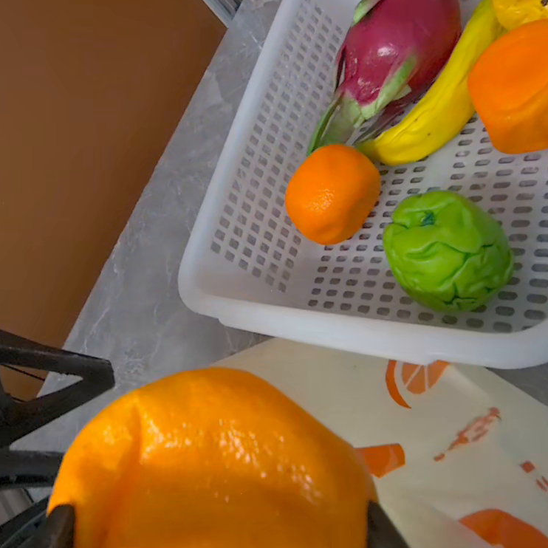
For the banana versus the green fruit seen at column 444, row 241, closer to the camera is the green fruit.
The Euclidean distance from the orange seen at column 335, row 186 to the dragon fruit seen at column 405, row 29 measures 12.4 centimeters.
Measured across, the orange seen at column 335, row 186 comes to 7.1 centimeters.
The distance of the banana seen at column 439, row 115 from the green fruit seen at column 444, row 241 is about 12.7 centimeters.
